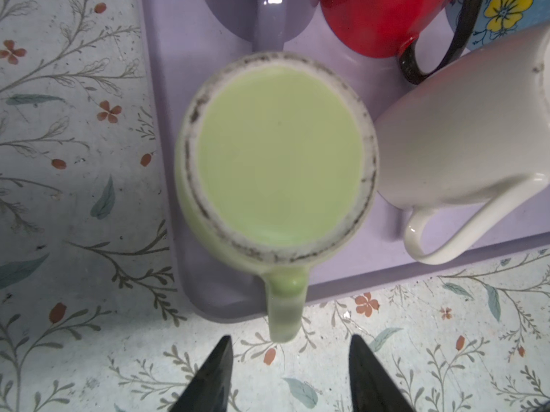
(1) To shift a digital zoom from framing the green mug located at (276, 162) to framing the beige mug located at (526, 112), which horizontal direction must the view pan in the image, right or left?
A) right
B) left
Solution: A)
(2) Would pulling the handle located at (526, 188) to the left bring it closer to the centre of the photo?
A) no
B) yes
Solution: B)
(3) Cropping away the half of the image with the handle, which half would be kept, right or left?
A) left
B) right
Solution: A)
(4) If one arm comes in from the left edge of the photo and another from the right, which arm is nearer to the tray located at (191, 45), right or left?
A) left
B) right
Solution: A)
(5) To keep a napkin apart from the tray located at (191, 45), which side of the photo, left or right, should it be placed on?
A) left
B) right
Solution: B)
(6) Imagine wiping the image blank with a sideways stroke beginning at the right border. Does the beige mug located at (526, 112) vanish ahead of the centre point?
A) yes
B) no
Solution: A)
